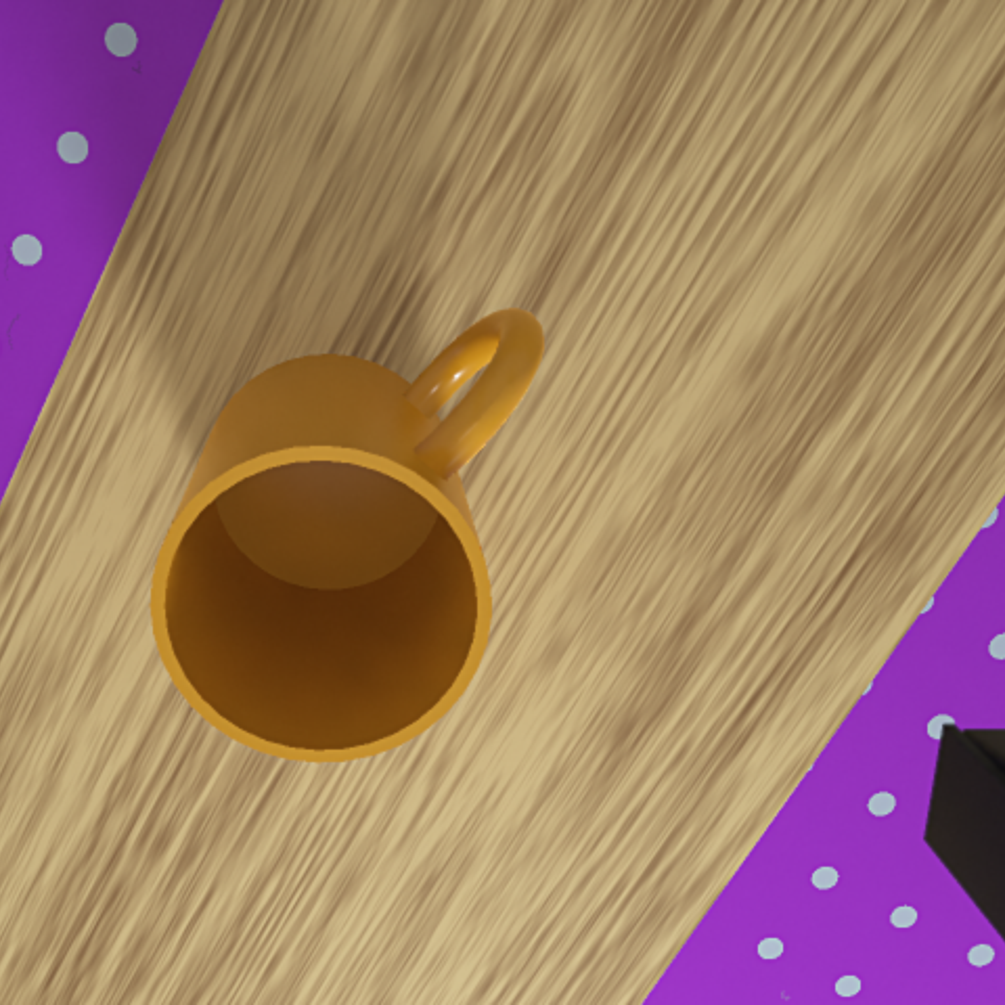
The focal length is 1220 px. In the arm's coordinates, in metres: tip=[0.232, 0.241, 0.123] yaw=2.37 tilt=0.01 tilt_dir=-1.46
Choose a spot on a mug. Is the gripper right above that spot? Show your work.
Mug: pixel (338, 553)
Where the gripper would land: (383, 363)
Gap right in the picture ≈ -0.012 m
Gap up in the picture ≈ -0.054 m
Picture right, in the arm's axes = (cos(yaw), sin(yaw)) = (cos(2.37), sin(2.37)) = (-0.717, 0.697)
Picture up, in the arm's axes = (-sin(yaw), cos(yaw)) = (-0.697, -0.717)
Move = gap right × picture right + gap up × picture up = -0.012 × (-0.717, 0.697) + (-0.054) × (-0.697, -0.717) = (0.046, 0.030) m
Target = tip + move = (0.232, 0.241) + (0.046, 0.030) = (0.278, 0.271) m
Distance to move = √(0.046² + 0.030²) = 0.055 m
Lined up (within 0.02 m)? 0.055 ≥ 0.02, so no
